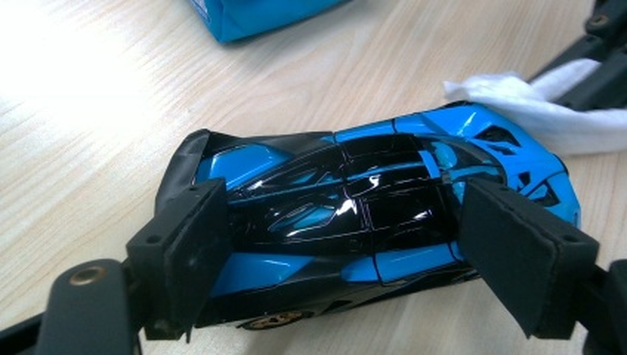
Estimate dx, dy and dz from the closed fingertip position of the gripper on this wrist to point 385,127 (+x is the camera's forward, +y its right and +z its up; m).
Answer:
(0.001, 0.016, 0.025)

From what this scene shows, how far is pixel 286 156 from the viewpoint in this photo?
0.10 metres

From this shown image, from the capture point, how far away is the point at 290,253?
0.09m

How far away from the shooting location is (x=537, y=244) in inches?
2.52

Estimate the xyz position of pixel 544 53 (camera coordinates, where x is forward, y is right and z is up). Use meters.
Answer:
(0.193, 0.140, 0.075)

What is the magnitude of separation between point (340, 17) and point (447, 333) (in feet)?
0.65

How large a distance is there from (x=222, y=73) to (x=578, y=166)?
0.19m

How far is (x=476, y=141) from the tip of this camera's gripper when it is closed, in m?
0.06

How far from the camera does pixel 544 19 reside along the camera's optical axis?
8.37 inches

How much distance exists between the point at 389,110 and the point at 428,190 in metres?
0.08

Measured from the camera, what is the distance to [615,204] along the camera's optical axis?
135 millimetres

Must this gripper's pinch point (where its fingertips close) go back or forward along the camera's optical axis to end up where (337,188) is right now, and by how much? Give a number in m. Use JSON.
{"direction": "back", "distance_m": 0.019}

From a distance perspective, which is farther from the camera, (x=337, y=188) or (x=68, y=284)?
(x=337, y=188)

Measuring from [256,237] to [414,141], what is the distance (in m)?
0.07

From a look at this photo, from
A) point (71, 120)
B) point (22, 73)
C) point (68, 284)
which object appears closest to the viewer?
point (68, 284)

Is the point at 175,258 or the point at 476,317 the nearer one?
the point at 175,258

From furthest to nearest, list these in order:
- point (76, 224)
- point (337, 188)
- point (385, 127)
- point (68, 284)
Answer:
point (76, 224) → point (385, 127) → point (337, 188) → point (68, 284)

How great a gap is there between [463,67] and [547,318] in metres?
0.16

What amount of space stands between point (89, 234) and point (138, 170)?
0.03 metres

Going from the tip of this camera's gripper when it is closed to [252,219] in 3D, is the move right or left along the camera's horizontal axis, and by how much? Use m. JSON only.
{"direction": "left", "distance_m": 0.027}

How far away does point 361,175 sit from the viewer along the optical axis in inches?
3.79

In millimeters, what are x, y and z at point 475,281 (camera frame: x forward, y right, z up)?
(119, 60, -39)

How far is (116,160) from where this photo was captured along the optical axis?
0.506 ft

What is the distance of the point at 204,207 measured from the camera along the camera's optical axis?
76mm

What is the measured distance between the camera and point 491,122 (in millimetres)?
129

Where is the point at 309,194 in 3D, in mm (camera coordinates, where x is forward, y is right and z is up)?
(94, -1, -5)
